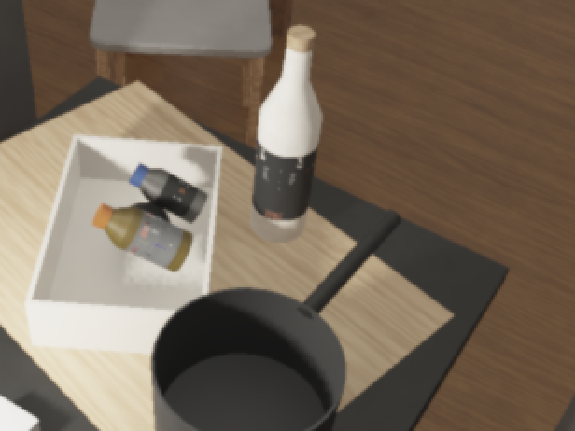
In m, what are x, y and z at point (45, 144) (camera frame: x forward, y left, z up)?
(1.286, 0.353, 0.103)

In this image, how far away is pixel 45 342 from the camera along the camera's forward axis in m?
1.02

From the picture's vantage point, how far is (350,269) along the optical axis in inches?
39.05

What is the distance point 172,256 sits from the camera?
1.06 m

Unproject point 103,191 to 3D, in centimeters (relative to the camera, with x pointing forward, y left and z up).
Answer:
(122.3, 25.5, 3.3)

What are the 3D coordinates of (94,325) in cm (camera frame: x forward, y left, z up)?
(100.0, 22.0, -12.5)

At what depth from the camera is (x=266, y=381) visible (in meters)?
1.02

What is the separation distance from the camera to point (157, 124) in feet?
4.42

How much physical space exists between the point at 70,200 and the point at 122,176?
9.5 cm

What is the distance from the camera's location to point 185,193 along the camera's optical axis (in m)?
1.11

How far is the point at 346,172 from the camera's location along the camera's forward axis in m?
2.56

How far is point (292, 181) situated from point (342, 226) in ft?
0.47

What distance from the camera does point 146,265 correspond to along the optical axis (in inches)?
44.49

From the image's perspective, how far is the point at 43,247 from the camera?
1.04 m
